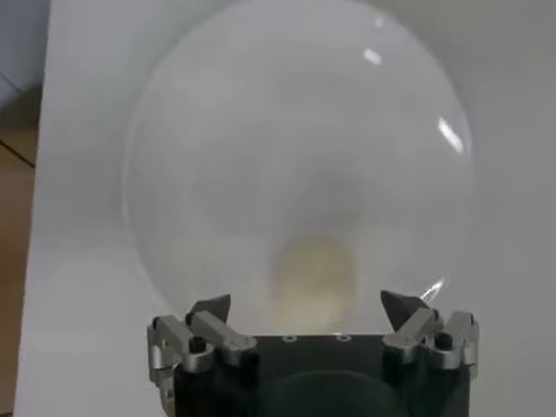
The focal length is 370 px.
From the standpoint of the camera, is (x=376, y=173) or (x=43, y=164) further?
(x=376, y=173)

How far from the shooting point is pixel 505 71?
377mm

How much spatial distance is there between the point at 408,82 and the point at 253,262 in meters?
0.212

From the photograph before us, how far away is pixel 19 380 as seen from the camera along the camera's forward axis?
0.289 metres

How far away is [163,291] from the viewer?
302mm

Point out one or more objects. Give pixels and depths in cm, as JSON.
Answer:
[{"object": "bun", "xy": [313, 278], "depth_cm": 33.7}]

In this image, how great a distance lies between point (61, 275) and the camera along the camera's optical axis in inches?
11.52

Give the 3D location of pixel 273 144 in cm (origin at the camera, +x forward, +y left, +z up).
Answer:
(31.9, 0.3, 5.4)

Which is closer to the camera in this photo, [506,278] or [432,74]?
[432,74]

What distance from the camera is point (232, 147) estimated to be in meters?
0.311

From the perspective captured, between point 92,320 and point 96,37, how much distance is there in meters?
0.219

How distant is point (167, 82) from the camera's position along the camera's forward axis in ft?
0.939

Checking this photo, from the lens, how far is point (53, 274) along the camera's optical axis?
0.291 meters

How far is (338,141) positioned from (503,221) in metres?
0.209

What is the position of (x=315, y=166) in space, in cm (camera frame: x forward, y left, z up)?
(33.0, -3.3, 3.7)

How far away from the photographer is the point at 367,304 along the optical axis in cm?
35.0

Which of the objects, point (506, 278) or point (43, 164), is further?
point (506, 278)

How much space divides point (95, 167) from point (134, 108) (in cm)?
5.5
